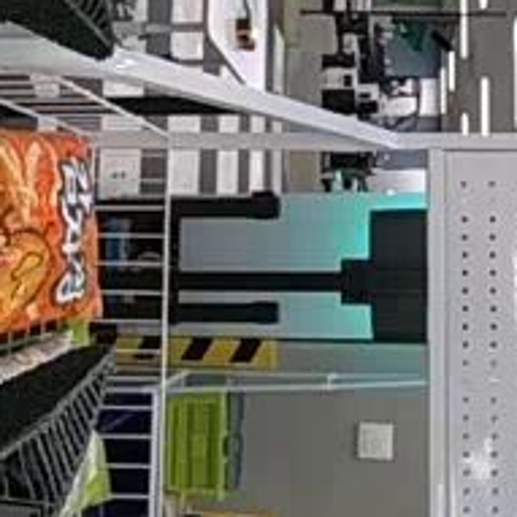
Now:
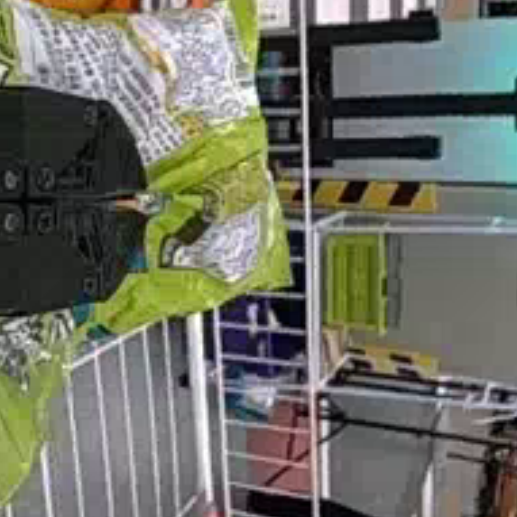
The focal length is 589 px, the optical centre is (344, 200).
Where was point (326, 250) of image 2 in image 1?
[168, 412]
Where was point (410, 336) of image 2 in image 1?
[248, 498]
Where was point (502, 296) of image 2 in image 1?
[337, 448]
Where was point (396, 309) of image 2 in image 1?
[236, 470]
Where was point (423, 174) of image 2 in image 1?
[263, 332]
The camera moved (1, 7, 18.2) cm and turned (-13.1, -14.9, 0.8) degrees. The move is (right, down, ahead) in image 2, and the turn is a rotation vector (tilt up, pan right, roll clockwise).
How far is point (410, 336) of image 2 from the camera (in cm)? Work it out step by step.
Match in image 1: (248, 498)
Lens distortion: small
Corrected for the turn = (248, 498) rotated by (13.1, 14.9, -0.8) degrees = (407, 342)
Parallax in y = 342 - 336 = 6 px, too small to triangulate
Depth by eye: about 218.9 cm
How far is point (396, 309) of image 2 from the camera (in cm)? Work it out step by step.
Match in image 1: (236, 470)
Lens distortion: small
Corrected for the turn = (236, 470) rotated by (13.1, 14.9, -0.8) degrees = (396, 318)
Parallax in y = 318 - 309 = 9 px, too small to triangulate
Depth by eye: about 199.2 cm
